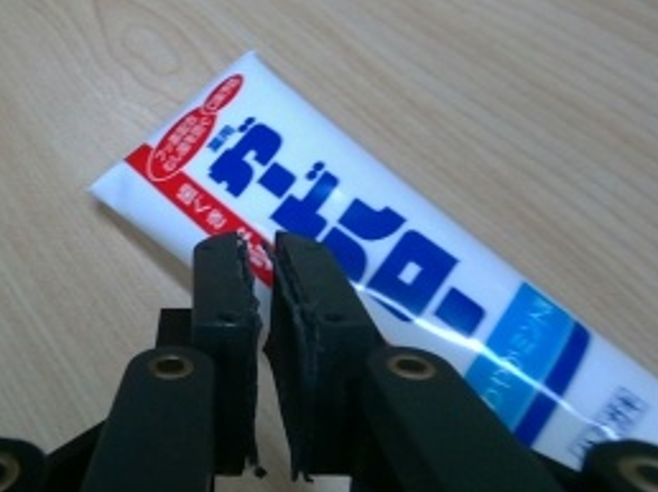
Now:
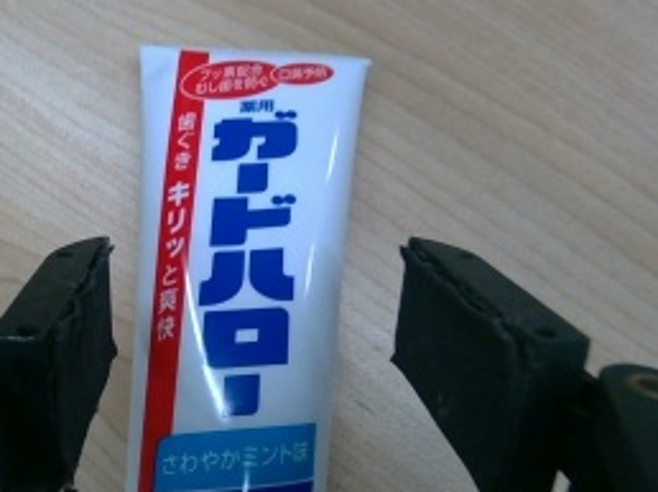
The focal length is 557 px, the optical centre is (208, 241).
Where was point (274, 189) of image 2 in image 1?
moved
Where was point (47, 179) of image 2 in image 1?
[362, 109]
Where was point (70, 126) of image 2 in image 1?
[390, 70]
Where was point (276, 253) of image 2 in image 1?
moved
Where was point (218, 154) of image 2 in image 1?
moved
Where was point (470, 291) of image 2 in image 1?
on the gripper
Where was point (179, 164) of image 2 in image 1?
moved
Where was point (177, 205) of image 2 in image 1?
moved
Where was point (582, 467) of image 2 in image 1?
on the gripper
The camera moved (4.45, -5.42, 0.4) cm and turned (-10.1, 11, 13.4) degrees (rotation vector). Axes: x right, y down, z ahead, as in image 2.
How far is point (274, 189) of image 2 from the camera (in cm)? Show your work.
Same point in image 1: it moved, so can't triangulate
Depth by eye ≈ 12.5 cm
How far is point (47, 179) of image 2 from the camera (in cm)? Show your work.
Same point in image 1: (362, 109)
Lens distortion: small
With the camera's turn undone = (362, 109) rotated by (10.1, -11, -13.4) degrees = (211, -16)
Parallax in y = -16 − 179 = -195 px
Pixels from centre = -16 − 241 = -257 px
Depth = (focal length × move down − pixels from centre × move ahead) / parallax = (557 × (-5.42) − (-257) × 0.4) / (-195) = (-3018.94 − (-102.8)) / (-195) = -2916.14 / (-195) = 15.0 cm
